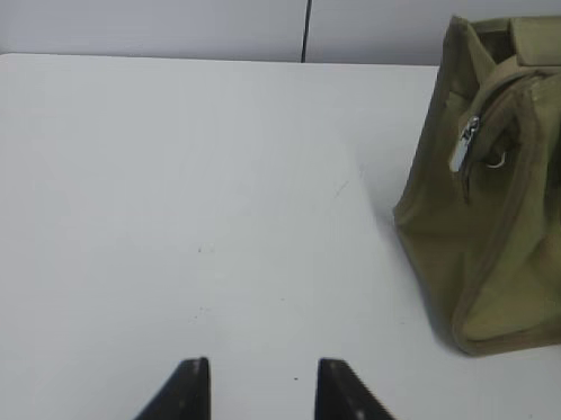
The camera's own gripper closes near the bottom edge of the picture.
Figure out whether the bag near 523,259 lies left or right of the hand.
right
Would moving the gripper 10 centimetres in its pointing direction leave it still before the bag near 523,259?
yep
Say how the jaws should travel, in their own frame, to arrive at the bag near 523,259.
16.5 centimetres to the right / 5.3 centimetres down / 22.6 centimetres forward
